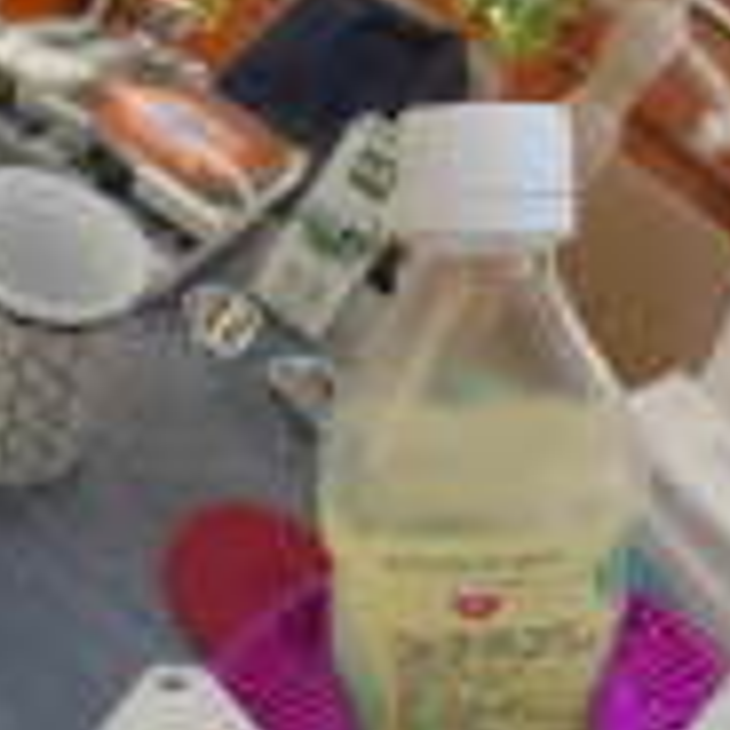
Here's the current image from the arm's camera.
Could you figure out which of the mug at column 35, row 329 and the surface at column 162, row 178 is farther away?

surface at column 162, row 178

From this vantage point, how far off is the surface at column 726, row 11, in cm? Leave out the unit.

181.5

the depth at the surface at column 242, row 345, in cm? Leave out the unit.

40.0

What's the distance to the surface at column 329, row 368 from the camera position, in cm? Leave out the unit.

42.2

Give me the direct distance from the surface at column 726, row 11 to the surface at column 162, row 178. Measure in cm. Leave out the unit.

216.9

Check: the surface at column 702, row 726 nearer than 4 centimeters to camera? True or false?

False.

